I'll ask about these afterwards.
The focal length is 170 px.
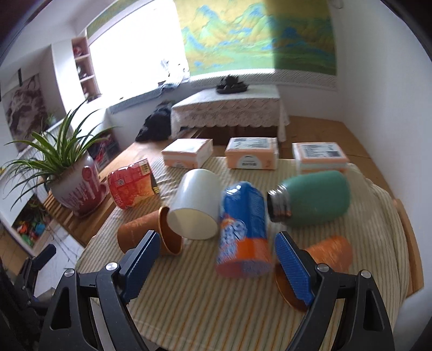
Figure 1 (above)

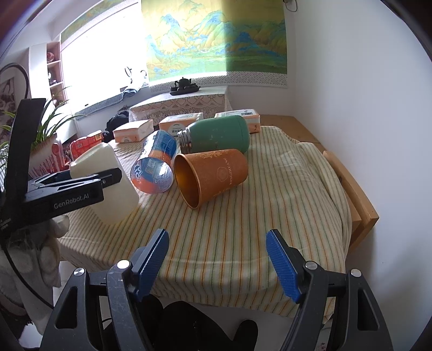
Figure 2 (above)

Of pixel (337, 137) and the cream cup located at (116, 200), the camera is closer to the cream cup located at (116, 200).
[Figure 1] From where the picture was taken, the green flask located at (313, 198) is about 19.4 centimetres away.
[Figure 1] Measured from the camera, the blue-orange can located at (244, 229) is 18.1 centimetres away.
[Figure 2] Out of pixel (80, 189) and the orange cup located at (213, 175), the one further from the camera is the orange cup located at (213, 175).
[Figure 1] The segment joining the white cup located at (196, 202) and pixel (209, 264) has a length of 9.0 centimetres.
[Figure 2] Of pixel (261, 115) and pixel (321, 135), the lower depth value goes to pixel (321, 135).
